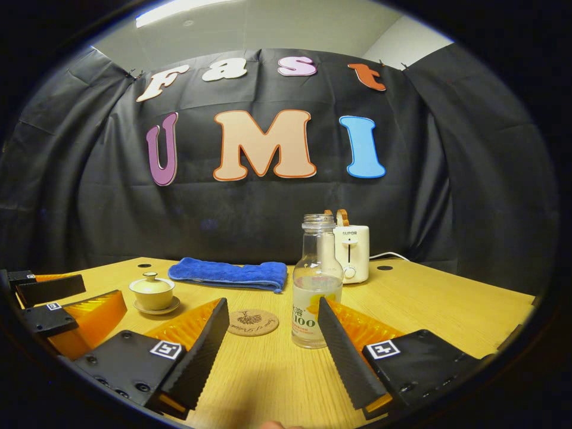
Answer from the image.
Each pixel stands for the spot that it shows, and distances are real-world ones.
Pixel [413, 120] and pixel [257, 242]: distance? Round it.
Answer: 106 centimeters
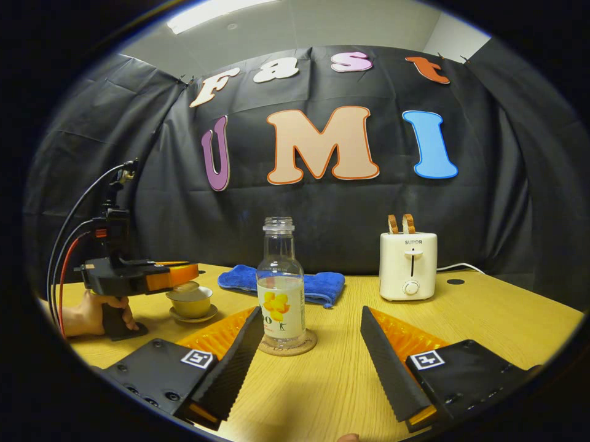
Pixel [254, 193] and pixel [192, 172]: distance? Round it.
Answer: 41 centimeters
